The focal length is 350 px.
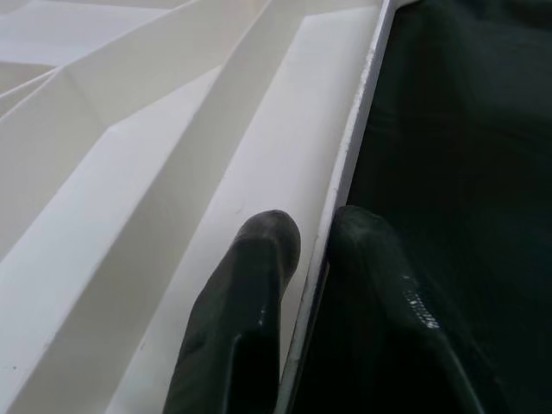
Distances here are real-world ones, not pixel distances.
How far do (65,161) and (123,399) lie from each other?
5.16 inches

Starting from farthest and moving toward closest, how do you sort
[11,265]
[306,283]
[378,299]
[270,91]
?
[270,91] > [11,265] > [306,283] > [378,299]

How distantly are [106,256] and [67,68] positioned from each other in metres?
0.127

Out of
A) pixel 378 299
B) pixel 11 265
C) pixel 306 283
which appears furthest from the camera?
pixel 11 265

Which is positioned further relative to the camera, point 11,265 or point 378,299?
point 11,265

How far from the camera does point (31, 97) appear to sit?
0.560ft

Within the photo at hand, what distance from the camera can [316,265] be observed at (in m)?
0.085

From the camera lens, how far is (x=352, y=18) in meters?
0.231

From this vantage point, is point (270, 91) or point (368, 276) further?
point (270, 91)

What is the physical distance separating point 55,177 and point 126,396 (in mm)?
123

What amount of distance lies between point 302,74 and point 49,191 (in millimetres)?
153

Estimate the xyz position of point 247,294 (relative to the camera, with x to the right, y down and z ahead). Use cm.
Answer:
(-0.6, 1.6, 6.2)

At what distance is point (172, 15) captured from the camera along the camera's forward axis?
0.205 metres

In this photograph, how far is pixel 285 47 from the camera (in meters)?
0.220

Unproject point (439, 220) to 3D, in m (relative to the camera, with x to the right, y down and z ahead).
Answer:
(0.061, 0.006, 0.133)

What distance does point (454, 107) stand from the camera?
174 millimetres

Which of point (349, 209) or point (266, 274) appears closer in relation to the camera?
point (266, 274)

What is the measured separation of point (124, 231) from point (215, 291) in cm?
6.9

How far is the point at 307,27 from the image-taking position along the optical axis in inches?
9.18

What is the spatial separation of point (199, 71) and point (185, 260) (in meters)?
0.132

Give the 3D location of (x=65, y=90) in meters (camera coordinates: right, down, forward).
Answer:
(-0.114, -0.061, 0.183)

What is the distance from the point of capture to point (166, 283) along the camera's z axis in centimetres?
13.4

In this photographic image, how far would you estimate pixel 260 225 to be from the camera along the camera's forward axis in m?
0.080
